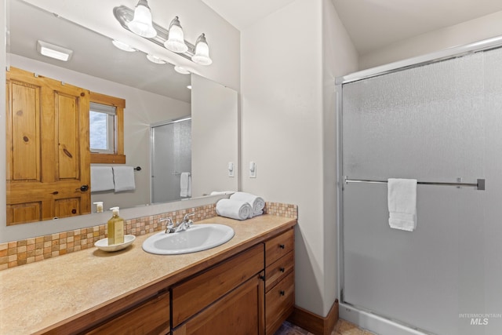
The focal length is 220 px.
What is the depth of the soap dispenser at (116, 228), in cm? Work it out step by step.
Edges: (116, 207), (115, 244)
True size ≈ 17.9 cm
Size in the image = √((116 − 115)² + (244 − 207)²) = 37 px
Distance from the camera = focal length × true size ÷ size in the image = 220 × 17.9 ÷ 37 = 106.4 cm
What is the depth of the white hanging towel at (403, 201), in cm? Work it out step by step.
Edges: (402, 178), (401, 230)
True size ≈ 35.3 cm
Size in the image = √((402 − 401)² + (230 − 178)²) = 52 px
Distance from the camera = focal length × true size ÷ size in the image = 220 × 35.3 ÷ 52 = 149.3 cm
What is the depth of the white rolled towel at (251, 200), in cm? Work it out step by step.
Edges: (237, 191), (262, 214)
True size ≈ 26.9 cm
Size in the image = √((262 − 237)² + (214 − 191)²) = 34 px
Distance from the camera = focal length × true size ÷ size in the image = 220 × 26.9 ÷ 34 = 174.1 cm
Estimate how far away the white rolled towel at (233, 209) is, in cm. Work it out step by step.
Edges: (215, 207), (252, 213)
True size ≈ 28.0 cm
Size in the image = √((252 − 215)² + (213 − 207)²) = 37 px
Distance from the camera = focal length × true size ÷ size in the image = 220 × 28.0 ÷ 37 = 166.5 cm
